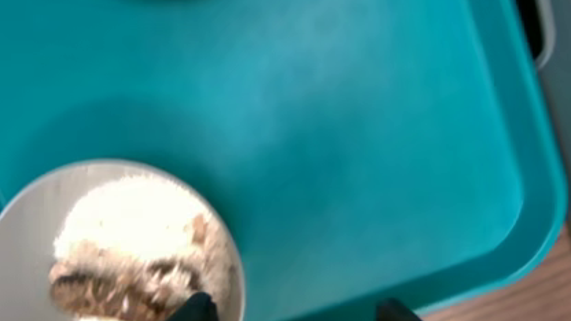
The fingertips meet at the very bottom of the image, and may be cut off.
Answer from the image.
The lateral and vertical move bringing the gripper in line with the teal tray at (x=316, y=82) is 10mm to the right and 5mm up.
The axial distance from the jaws to the teal tray is 156mm.
